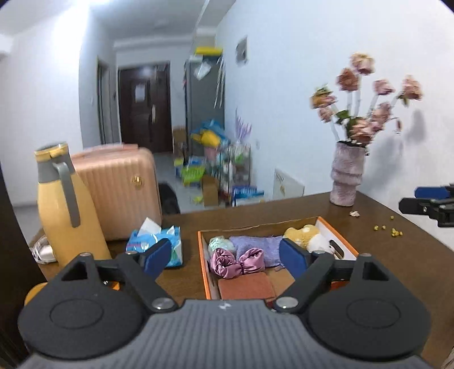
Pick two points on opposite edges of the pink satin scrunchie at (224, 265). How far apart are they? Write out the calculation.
Physical size ≈ 11.2 cm
Opposite edges: (210, 263), (264, 263)
Apparent size = 264 − 210 = 54 px
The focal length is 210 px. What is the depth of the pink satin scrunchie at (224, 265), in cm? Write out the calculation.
Distance from the camera = focal length × physical size / apparent size = 210 × 11.2 / 54 = 43.6 cm
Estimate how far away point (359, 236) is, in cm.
55.7
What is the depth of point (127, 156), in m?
0.492
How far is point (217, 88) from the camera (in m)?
2.863
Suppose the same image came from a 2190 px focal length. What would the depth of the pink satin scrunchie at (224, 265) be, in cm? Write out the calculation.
Distance from the camera = focal length × physical size / apparent size = 2190 × 11.2 / 54 = 454.2 cm
